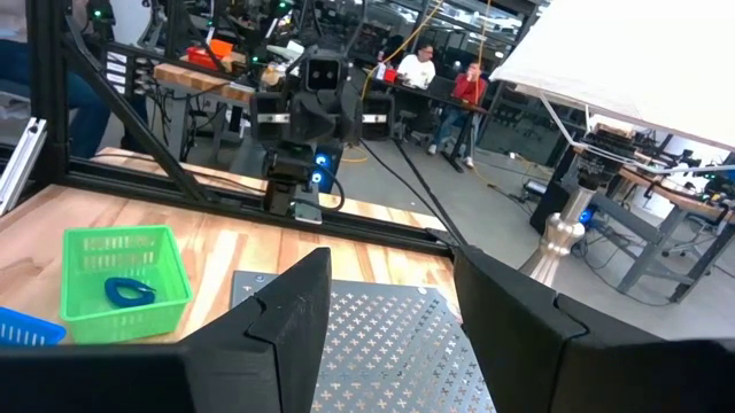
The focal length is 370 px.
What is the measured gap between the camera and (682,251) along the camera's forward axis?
3.191 m

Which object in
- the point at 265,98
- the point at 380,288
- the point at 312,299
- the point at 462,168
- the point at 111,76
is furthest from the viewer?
the point at 462,168

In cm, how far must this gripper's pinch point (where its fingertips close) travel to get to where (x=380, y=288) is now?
52.0

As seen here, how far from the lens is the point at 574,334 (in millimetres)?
60

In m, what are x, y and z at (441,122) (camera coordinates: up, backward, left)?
(1.059, -4.753, -0.970)

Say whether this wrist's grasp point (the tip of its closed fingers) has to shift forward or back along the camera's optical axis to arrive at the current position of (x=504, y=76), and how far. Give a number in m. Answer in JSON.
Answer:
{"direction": "forward", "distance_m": 0.247}

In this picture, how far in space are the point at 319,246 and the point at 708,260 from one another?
3.587 m

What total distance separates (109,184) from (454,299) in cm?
61.5

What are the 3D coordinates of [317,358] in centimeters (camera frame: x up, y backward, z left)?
(-3.7, -8.9, 1.1)

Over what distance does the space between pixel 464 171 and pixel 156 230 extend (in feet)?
14.668

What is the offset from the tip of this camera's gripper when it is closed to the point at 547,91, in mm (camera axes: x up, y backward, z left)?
(118, -215, -148)

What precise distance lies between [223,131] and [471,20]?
3.619m

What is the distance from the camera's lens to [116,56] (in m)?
1.511

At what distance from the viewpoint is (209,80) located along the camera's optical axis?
5.020 feet

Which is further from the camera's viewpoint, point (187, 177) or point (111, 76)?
point (111, 76)

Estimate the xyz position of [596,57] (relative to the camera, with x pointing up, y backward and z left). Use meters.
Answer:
(0.127, -0.319, -0.200)

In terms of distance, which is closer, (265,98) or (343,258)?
(265,98)

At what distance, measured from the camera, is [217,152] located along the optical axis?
255.3 cm

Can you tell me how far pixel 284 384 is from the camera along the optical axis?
2.51 inches

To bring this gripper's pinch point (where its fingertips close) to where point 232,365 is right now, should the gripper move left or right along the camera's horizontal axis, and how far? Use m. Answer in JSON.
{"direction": "left", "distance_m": 0.027}

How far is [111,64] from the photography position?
1.522 m

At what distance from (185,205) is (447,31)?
16.116ft

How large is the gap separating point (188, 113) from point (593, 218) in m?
3.359

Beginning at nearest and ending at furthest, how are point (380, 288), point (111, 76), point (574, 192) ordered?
point (574, 192), point (380, 288), point (111, 76)

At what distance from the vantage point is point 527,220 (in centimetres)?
375.3

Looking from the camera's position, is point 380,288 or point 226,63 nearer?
point 380,288

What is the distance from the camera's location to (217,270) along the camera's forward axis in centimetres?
53.7
